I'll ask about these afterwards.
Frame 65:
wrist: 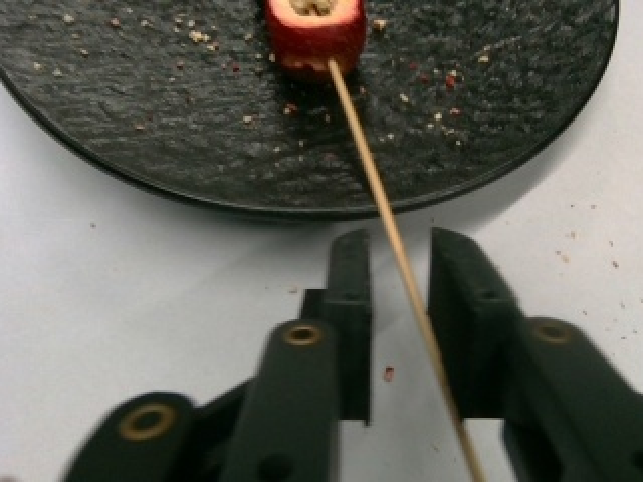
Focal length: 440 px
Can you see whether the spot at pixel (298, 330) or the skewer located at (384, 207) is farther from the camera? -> The skewer located at (384, 207).
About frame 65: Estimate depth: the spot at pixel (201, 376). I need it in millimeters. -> 116 mm.
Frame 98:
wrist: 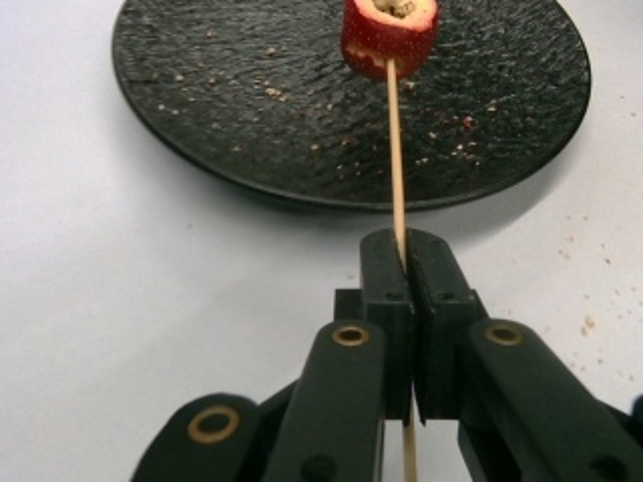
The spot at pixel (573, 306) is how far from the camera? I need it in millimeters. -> 147 mm.
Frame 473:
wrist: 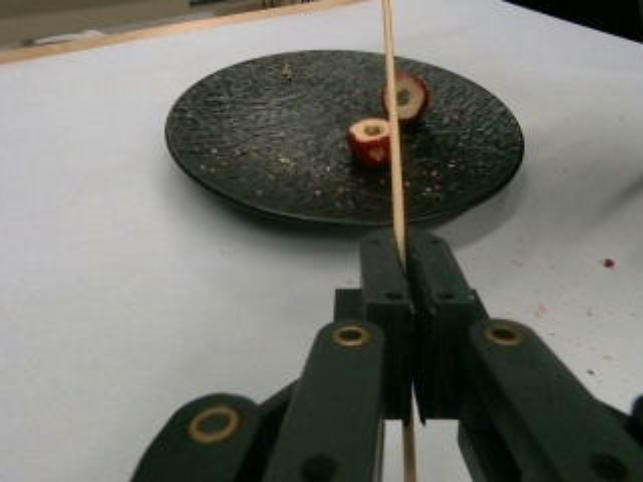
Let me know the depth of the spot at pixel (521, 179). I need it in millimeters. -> 254 mm.
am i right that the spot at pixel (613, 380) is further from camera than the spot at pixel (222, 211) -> No.
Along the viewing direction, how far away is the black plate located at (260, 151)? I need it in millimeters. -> 251 mm.
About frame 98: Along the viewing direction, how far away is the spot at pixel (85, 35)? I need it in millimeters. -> 224 mm.
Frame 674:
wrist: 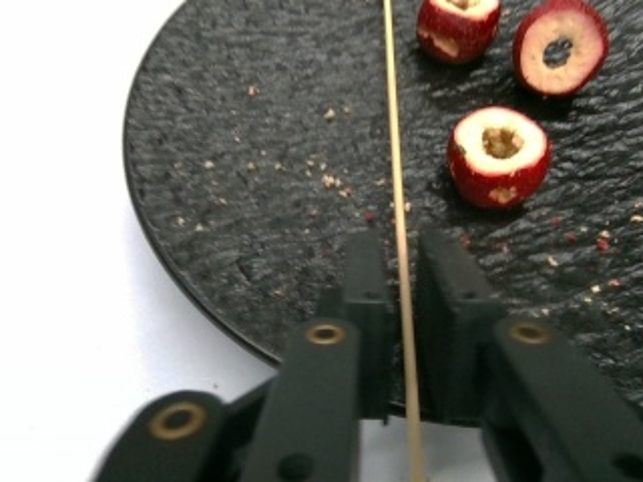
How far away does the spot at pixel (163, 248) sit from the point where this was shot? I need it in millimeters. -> 114 mm.
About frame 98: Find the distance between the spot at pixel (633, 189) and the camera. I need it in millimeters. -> 176 mm.
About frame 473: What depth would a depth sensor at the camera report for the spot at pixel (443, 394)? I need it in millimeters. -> 76 mm.
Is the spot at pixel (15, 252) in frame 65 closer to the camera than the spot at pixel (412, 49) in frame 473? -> Yes.
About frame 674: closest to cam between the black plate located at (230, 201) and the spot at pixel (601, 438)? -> The spot at pixel (601, 438).
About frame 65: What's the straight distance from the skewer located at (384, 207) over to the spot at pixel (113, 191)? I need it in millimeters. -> 83 mm.
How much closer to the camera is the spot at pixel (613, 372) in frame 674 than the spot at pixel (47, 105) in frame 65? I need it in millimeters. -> 22 mm.
